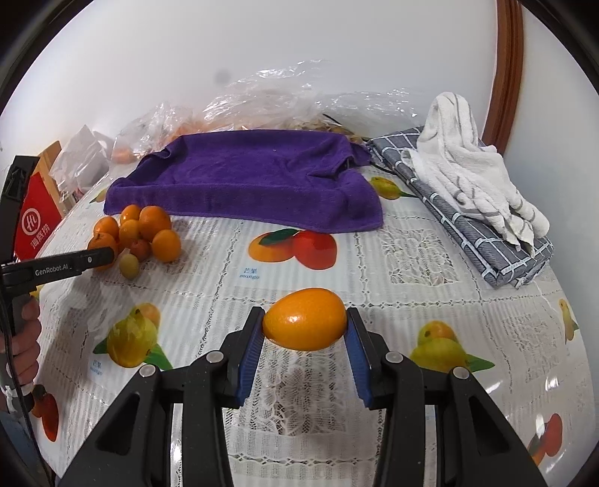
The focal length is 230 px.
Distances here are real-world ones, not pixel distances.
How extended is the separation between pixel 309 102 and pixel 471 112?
29.1 cm

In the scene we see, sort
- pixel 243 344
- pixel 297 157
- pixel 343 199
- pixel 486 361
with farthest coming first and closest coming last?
pixel 297 157, pixel 343 199, pixel 486 361, pixel 243 344

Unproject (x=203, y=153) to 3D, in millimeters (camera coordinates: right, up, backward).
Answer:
(-191, 193, -378)

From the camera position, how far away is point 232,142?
377 millimetres

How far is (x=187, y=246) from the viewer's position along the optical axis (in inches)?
8.59

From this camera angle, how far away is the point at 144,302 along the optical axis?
16.8cm

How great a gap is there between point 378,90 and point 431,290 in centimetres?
45.2

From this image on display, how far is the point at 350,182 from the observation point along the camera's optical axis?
22.8cm

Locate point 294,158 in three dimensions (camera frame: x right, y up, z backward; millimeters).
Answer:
(-16, 149, -335)

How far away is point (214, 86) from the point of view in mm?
403

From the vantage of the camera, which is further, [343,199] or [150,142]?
[150,142]

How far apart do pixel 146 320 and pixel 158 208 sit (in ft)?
0.398

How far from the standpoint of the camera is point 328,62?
1.197 ft

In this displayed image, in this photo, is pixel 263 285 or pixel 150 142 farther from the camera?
pixel 150 142

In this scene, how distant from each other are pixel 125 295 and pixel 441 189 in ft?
1.237

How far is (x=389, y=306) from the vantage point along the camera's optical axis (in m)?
0.175

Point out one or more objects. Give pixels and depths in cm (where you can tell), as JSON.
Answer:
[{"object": "red box", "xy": [36, 217]}, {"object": "small oval orange fruit", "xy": [305, 317], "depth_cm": 9.9}, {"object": "grey checked cloth", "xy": [476, 225], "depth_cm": 21.9}, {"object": "white towel", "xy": [468, 169], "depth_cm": 22.9}]

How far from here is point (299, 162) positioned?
332 millimetres
